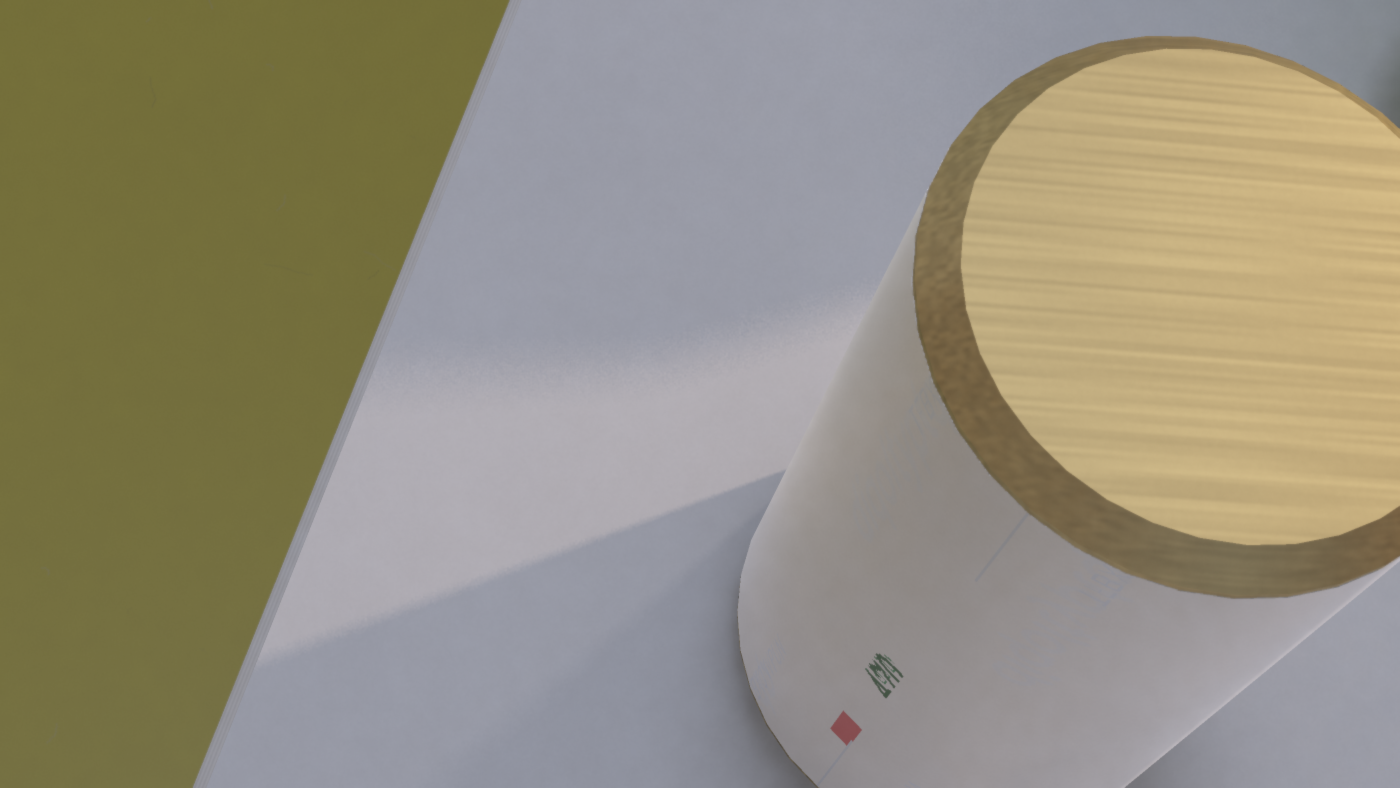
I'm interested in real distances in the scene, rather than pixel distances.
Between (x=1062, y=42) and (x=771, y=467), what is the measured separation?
9.4cm

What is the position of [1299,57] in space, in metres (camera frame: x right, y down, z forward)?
(0.101, -0.057, 0.431)

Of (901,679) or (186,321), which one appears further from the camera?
(186,321)

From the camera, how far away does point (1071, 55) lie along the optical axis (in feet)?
0.926

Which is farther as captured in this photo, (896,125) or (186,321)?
(186,321)

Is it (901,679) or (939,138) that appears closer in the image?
(901,679)

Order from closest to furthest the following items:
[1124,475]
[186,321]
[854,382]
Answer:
[1124,475], [854,382], [186,321]

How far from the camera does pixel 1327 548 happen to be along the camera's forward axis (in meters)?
0.261

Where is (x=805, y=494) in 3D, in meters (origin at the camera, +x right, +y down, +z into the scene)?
(0.013, 0.013, 0.324)

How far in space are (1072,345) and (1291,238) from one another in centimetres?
2.9

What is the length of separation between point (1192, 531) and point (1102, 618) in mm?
19

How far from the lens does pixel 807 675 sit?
1.118ft

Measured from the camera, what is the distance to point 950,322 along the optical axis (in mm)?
265

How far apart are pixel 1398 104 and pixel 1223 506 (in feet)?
0.631

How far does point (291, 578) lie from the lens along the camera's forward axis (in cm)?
36.9

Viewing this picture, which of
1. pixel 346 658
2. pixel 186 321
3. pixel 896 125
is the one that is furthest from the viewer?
pixel 186 321

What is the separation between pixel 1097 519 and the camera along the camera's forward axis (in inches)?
10.19

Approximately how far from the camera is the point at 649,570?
0.378 m

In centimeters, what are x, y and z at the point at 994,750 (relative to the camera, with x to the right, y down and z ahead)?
(3.7, 4.5, 32.0)

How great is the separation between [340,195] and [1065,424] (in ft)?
3.042

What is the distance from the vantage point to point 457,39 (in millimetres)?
1202

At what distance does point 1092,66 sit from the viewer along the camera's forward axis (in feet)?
0.913

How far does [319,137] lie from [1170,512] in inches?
37.32
